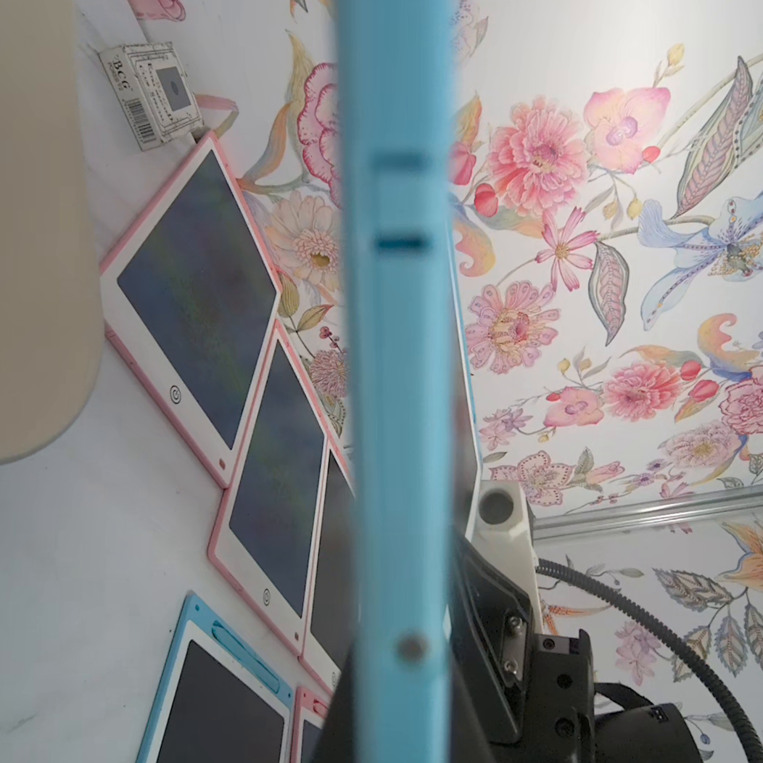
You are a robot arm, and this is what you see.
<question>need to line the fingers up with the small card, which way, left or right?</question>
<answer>left</answer>
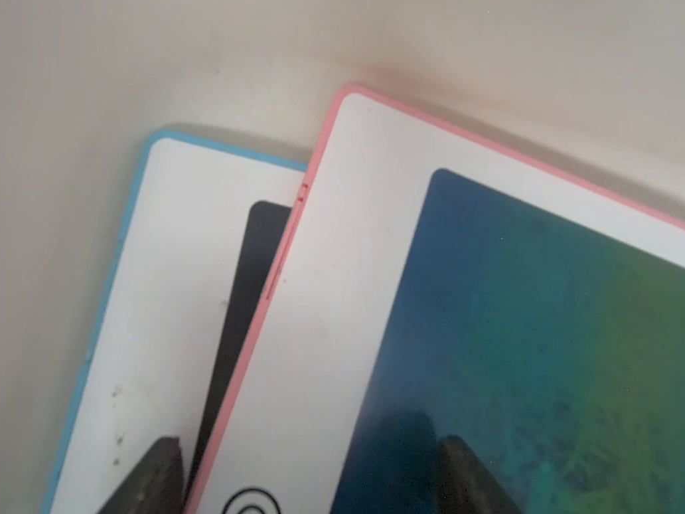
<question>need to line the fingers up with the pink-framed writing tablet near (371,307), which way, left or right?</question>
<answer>right</answer>
